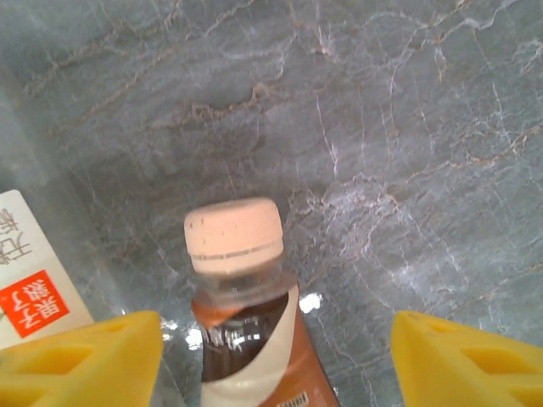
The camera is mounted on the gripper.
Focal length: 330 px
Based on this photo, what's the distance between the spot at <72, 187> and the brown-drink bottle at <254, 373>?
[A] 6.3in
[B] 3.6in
B
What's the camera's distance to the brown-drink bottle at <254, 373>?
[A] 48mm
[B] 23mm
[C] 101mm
C
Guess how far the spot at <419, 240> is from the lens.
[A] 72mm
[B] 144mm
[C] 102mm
B
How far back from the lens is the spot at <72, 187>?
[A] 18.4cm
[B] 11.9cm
B
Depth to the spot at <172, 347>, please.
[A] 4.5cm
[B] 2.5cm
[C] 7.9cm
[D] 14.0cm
D
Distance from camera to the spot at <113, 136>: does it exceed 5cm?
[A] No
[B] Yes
B
